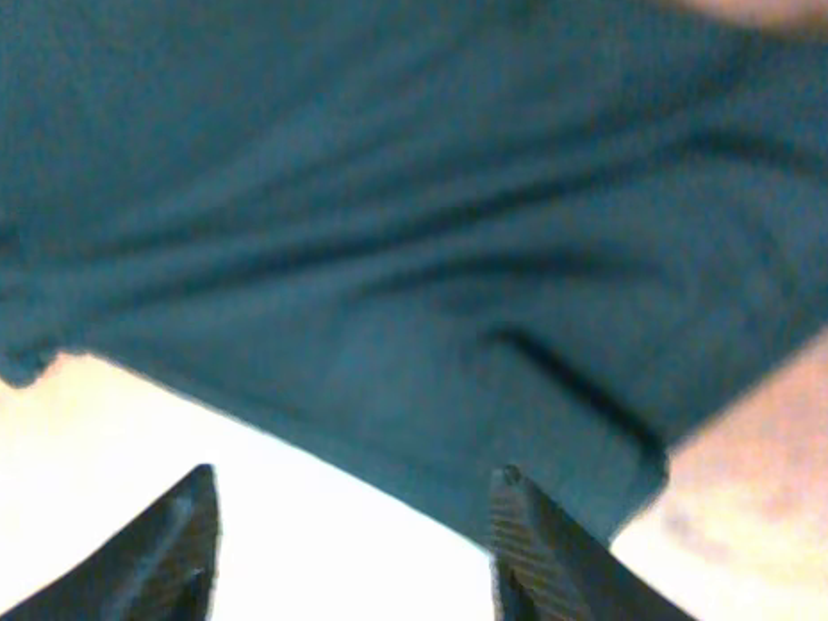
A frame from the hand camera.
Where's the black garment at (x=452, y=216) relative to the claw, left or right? right
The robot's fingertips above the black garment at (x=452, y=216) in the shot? no
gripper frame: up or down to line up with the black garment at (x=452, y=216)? down
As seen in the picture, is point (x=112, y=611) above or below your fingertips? below
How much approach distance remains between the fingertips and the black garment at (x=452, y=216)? roughly 27.8 centimeters
